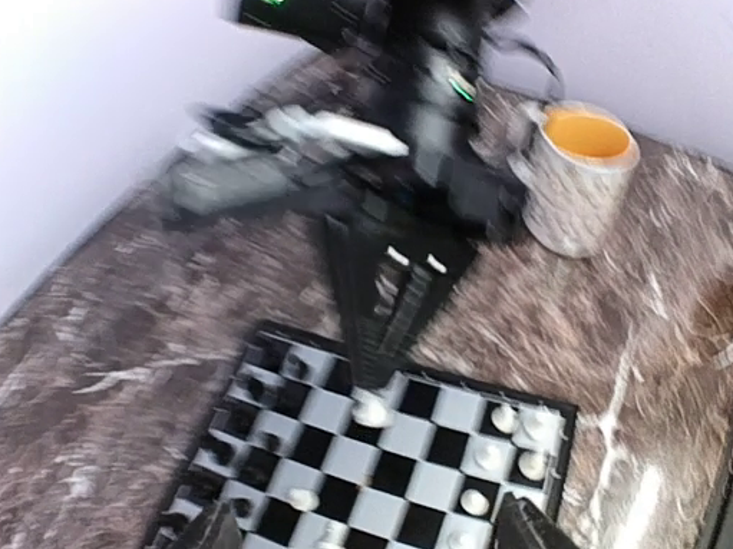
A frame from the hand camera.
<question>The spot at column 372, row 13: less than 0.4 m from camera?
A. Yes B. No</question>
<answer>A</answer>
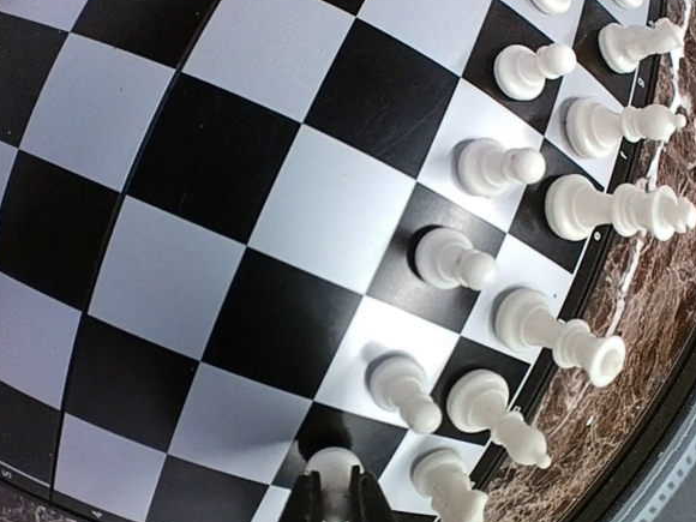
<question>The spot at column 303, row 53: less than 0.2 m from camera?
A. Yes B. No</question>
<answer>A</answer>
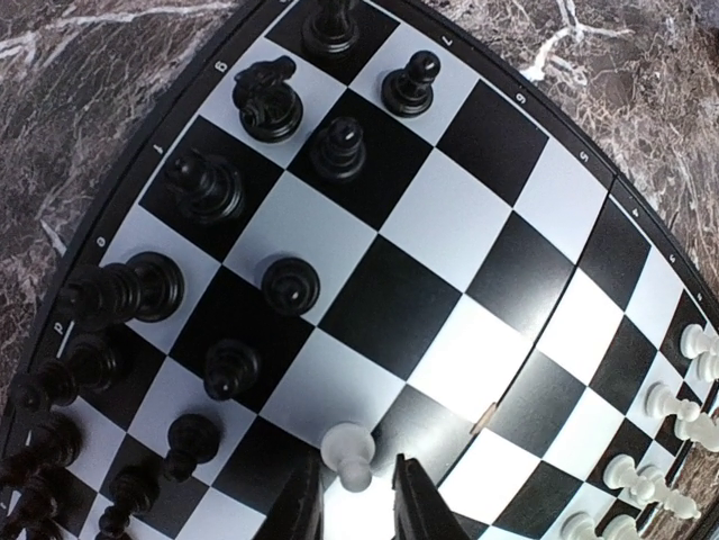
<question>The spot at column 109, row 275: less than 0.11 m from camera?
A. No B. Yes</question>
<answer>B</answer>
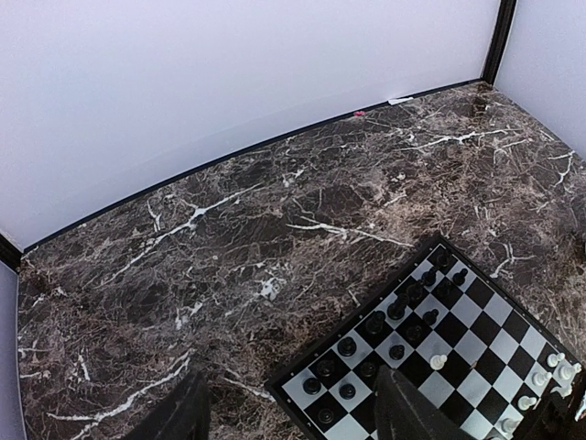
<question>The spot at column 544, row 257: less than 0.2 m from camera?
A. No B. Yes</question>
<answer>A</answer>
